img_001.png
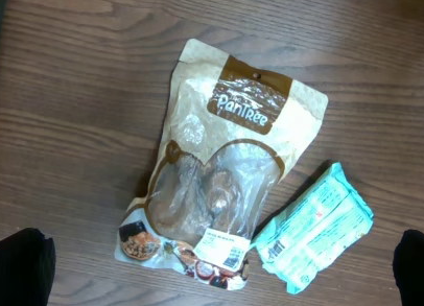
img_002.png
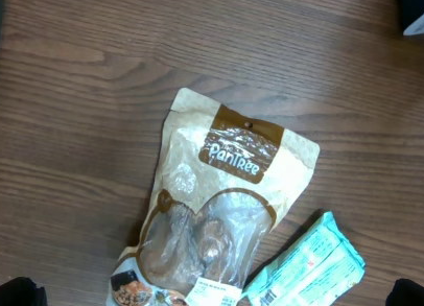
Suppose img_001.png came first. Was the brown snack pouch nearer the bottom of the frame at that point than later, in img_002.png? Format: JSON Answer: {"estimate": "no"}
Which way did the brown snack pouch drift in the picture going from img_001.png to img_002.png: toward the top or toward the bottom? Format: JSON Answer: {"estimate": "toward the bottom"}
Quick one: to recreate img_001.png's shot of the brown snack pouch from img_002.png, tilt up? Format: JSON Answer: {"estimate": "no"}
